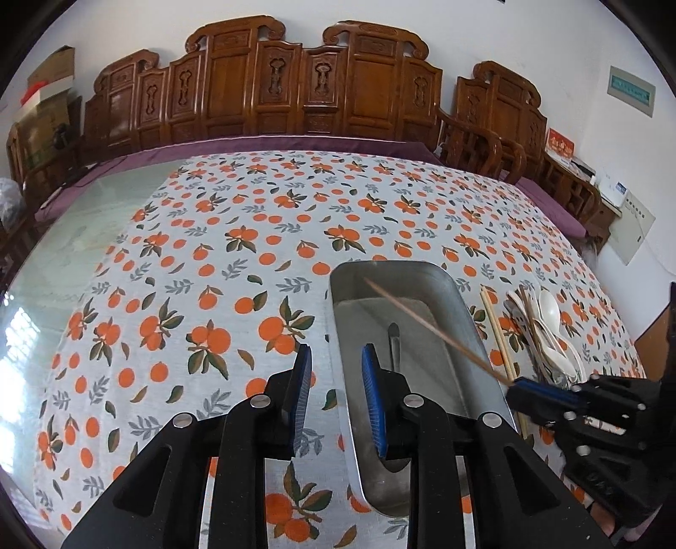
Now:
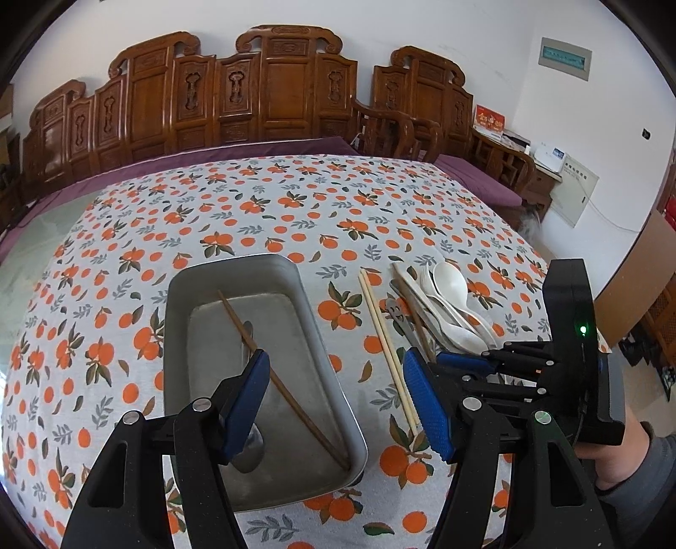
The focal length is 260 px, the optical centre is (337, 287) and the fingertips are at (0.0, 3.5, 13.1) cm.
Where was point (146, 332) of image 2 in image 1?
[276, 323]
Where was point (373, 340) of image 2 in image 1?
[496, 354]
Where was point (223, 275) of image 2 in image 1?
[372, 274]
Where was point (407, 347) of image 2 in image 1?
[520, 363]
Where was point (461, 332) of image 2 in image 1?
[555, 355]
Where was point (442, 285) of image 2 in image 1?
[543, 312]
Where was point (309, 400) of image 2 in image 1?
[451, 404]
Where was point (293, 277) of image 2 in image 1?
[444, 287]
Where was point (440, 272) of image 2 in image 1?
[542, 299]
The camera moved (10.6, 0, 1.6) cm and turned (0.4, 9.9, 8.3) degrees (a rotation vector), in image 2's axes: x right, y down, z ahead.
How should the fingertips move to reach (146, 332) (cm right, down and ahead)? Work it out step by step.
In image 1: (276, 323)
Lens distortion: too large to triangulate
Depth by eye ~ 21.9 cm
Right of the camera ~ -20.3 cm
Down from the camera ~ 4.9 cm
Offset = (right, down, depth) - fingertips = (-20.3, 4.9, 21.9) - (0.0, 3.5, 13.1) = (-20.3, 1.4, 8.8) cm
Between the fingers? no
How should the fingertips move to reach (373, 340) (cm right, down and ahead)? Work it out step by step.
In image 1: (496, 354)
Lens distortion: too large to triangulate
Depth by eye ~ 25.6 cm
Right of the camera ~ 3.6 cm
Down from the camera ~ 5.4 cm
Offset = (right, down, depth) - fingertips = (3.6, 5.4, 25.6) - (0.0, 3.5, 13.1) = (3.6, 1.9, 12.5) cm
Between the fingers? no
